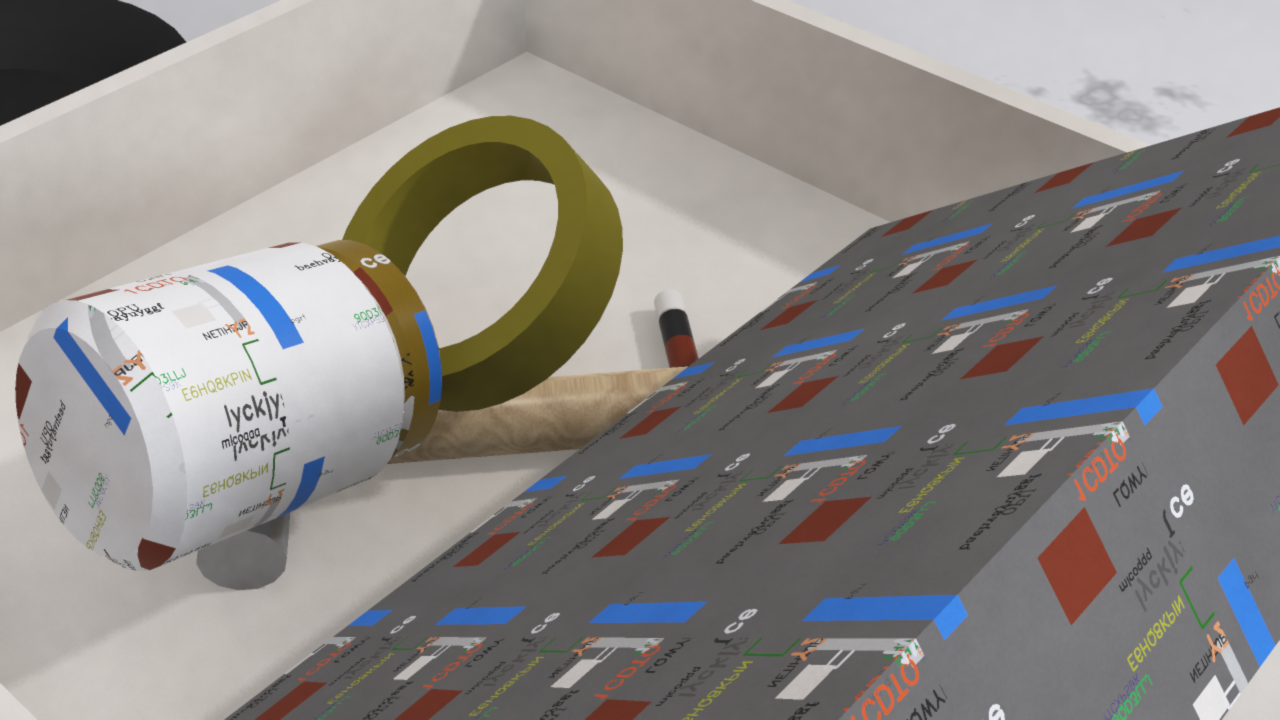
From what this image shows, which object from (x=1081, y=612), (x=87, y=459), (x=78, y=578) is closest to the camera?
(x=1081, y=612)

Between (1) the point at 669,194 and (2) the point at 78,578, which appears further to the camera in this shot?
(1) the point at 669,194

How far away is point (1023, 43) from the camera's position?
74.6cm

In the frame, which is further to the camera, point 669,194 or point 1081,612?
point 669,194

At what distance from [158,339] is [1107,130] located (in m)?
0.333

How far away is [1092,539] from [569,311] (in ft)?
0.773

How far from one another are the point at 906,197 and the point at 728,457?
27.0cm

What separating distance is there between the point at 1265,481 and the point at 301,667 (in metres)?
0.233

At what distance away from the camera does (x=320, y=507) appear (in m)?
0.508

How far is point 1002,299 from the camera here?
1.256 ft

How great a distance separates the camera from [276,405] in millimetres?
413

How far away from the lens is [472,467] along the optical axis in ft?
1.713

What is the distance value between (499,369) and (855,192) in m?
0.218

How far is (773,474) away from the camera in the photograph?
34.7 cm

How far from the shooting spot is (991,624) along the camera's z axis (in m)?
0.249

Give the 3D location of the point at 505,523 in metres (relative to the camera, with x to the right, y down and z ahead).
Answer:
(-0.037, 0.044, 0.424)

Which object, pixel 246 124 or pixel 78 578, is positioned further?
pixel 246 124

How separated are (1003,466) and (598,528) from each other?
0.397 feet

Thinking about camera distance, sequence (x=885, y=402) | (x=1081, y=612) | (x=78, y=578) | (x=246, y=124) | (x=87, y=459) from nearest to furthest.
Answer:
(x=1081, y=612) < (x=885, y=402) < (x=87, y=459) < (x=78, y=578) < (x=246, y=124)

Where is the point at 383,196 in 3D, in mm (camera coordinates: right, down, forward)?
(-86, -55, 523)

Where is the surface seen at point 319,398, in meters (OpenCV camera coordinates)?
(-0.087, 0.010, 0.424)

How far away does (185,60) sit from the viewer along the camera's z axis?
585mm

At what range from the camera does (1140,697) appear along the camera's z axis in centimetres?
26.8
